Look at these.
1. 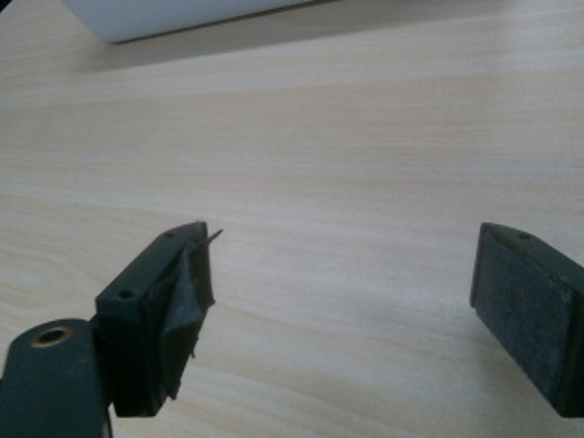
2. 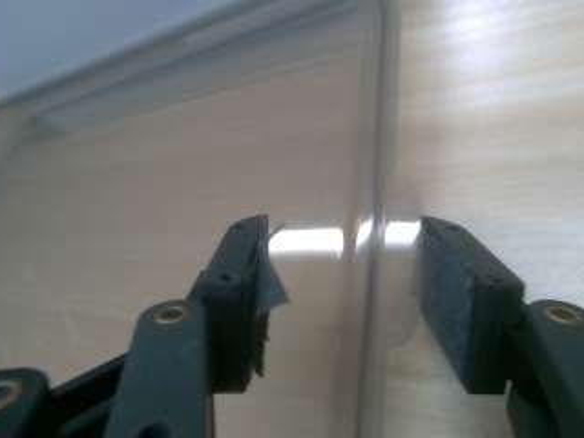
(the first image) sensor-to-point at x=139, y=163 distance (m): 0.23
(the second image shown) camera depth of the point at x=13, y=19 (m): 0.23
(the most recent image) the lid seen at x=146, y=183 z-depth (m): 0.20
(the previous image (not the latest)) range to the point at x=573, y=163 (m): 0.13
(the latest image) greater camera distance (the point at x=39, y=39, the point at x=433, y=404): point at x=39, y=39
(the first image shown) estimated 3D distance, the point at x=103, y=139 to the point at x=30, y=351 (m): 0.22
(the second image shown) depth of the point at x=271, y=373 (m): 0.11
